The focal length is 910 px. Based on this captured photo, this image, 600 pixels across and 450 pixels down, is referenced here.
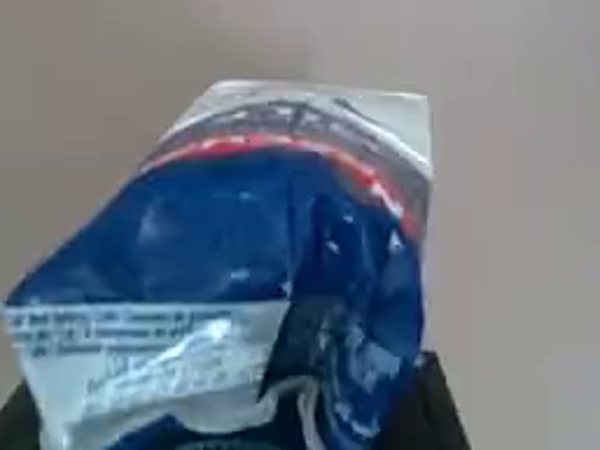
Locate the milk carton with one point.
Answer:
(253, 306)

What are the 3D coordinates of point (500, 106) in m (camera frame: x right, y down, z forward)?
(0.108, -0.065, 0.484)

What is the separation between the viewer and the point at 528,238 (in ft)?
1.672

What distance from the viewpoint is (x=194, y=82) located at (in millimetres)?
481

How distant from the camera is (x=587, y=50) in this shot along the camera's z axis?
47.3cm

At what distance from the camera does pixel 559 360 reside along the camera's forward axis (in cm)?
53.4

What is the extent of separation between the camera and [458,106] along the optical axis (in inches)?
19.07

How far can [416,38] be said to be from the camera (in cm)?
47.2

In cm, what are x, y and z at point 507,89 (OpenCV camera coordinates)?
(11.2, -7.3, 48.1)

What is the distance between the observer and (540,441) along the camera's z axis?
0.552 metres

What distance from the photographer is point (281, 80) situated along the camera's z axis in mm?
479

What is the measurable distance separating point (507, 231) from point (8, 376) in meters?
0.302
